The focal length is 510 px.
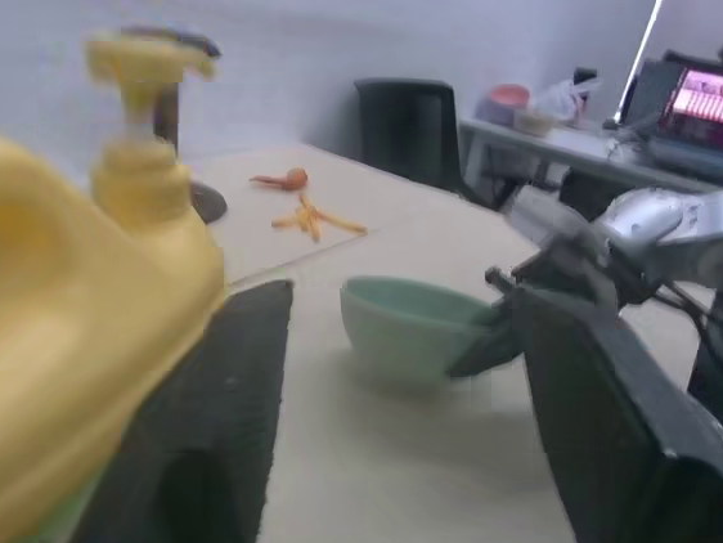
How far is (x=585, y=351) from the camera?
7.1cm

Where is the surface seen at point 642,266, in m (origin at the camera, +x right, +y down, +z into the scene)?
(0.186, -0.003, 0.332)

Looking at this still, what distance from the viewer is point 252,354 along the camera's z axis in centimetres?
7.1

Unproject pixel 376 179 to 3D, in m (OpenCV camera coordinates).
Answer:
(0.026, -0.162, 0.894)

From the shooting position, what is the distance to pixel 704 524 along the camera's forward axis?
2.82 inches

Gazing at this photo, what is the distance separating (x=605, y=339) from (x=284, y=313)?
0.050 m

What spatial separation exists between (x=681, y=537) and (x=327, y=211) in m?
0.665

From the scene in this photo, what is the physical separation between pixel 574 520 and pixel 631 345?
29 millimetres

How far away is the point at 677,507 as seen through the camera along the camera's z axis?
0.234ft

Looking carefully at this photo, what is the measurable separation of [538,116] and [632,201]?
3.470 feet

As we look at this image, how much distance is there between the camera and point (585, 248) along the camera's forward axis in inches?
12.43

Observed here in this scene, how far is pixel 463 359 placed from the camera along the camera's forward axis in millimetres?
329

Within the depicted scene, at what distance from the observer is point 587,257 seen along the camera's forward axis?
0.315 meters

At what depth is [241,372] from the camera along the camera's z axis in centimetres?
6.8

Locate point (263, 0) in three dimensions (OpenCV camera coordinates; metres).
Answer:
(-0.158, -0.434, 0.806)

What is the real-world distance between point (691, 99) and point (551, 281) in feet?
4.156

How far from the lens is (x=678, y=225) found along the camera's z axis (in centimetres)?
32.8

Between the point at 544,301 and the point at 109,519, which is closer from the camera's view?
the point at 109,519

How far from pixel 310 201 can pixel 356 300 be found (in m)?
0.426
